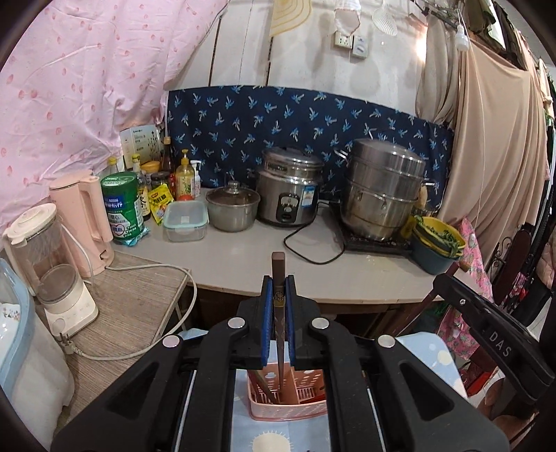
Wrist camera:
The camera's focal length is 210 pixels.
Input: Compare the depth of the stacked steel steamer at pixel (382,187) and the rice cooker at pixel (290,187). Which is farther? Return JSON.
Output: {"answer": "rice cooker"}
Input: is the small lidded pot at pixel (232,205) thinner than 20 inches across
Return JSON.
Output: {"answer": true}
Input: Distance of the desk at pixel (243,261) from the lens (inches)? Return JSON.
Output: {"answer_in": 23}
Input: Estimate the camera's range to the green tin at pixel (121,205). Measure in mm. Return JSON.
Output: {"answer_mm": 484}
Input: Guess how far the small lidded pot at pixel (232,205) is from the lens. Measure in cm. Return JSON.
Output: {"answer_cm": 66}
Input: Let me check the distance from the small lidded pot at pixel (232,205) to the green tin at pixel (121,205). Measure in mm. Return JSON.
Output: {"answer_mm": 348}
